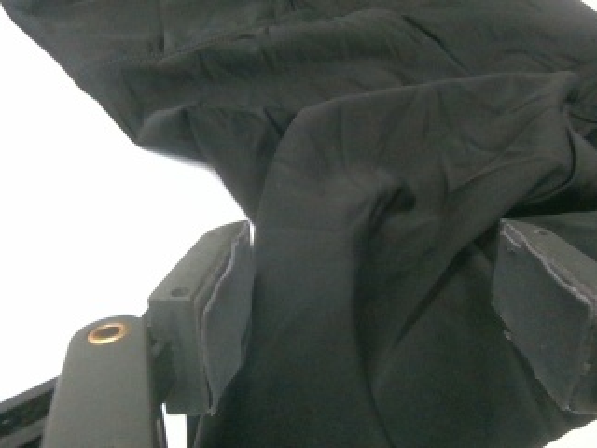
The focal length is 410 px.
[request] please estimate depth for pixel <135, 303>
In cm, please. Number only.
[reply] 14.1
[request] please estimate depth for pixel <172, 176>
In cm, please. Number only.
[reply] 16.8
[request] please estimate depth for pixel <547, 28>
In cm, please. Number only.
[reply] 22.3
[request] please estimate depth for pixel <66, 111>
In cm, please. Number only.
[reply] 17.9
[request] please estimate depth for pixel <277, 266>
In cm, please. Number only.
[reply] 12.3
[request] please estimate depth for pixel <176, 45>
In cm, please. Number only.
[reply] 19.3
